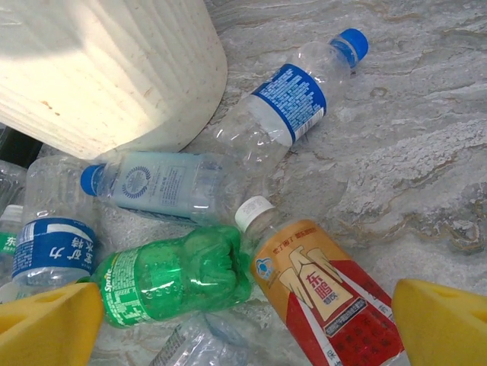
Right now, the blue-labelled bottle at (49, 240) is 0.235 metres from the gripper tips.
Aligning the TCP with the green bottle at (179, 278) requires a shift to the left.
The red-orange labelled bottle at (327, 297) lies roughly 0.089 metres from the fingertips.
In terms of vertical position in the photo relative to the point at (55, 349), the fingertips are further up.
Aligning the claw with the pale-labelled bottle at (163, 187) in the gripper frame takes 0.064 metres left and 0.032 metres down.
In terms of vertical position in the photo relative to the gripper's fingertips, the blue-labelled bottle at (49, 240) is further up.
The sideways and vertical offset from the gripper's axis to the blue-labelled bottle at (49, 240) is 0.169 metres left and 0.082 metres down.
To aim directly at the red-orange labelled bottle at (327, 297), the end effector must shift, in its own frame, down.
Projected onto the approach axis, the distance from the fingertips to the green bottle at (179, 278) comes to 0.088 metres.
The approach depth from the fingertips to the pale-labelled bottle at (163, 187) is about 0.143 metres.
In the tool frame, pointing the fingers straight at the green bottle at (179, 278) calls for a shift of 0.046 metres left and 0.075 metres down.
